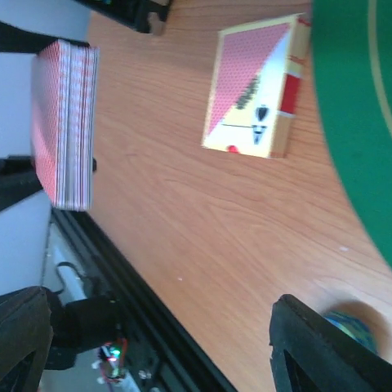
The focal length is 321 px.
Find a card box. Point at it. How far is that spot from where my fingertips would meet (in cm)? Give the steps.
Where the fingertips would meet: pixel (163, 308), depth: about 9.5 cm
Card box: pixel (257, 90), depth: about 22.2 cm
Ahead = object depth - fingertip depth = 22.2 - 9.5 = 12.7 cm
Right of the fingertips: about 6.7 cm
Down from the fingertips: about -10.7 cm
Total distance = sqrt(ahead^2 + right^2 + down^2) = sqrt(12.7^2 + 6.7^2 + (-10.7)^2) = 17.9 cm
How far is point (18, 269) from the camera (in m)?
0.686
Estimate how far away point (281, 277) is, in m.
0.232
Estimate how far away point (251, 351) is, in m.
0.254
